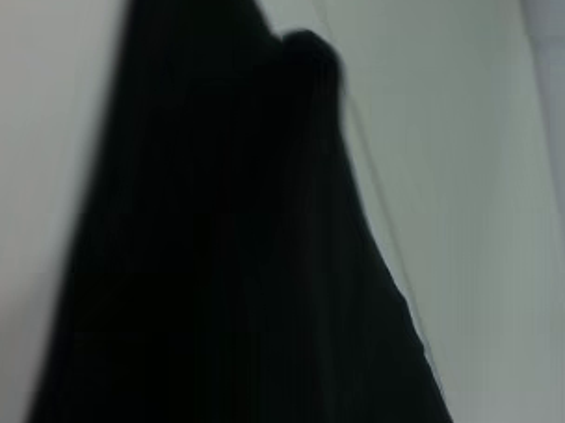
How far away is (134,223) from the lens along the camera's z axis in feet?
0.85

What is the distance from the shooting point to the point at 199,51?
0.30 m

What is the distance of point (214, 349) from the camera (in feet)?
0.91

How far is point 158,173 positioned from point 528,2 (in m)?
0.83

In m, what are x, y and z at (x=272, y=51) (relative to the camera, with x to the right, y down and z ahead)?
(-0.003, -0.049, 0.345)

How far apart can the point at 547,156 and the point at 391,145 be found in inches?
25.98

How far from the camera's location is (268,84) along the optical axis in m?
0.33

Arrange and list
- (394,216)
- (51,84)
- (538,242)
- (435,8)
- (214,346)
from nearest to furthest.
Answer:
(51,84) → (214,346) → (394,216) → (435,8) → (538,242)

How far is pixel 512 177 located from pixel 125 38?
2.149 feet

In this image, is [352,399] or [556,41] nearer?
[352,399]

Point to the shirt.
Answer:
(257,388)

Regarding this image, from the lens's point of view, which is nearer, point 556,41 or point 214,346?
point 214,346

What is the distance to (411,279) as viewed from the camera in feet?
1.73

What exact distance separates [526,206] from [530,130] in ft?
0.34

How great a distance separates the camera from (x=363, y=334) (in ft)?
1.41

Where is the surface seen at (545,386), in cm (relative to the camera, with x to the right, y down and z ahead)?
(22.4, 15.0, 96.9)

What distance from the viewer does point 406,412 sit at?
1.580 ft

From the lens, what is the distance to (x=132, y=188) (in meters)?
0.26
